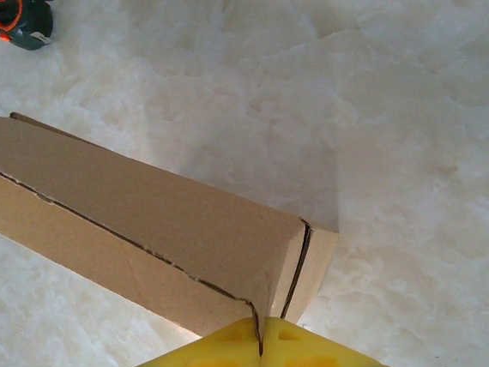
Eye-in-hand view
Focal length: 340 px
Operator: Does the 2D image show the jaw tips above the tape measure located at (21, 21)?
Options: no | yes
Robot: no
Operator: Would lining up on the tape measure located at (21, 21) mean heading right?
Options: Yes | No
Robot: No
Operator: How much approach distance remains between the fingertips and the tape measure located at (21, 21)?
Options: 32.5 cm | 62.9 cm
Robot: 32.5 cm
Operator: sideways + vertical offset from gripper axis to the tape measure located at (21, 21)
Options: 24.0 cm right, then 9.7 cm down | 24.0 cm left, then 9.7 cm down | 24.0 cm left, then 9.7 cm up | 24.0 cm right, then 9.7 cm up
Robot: 24.0 cm left, then 9.7 cm up
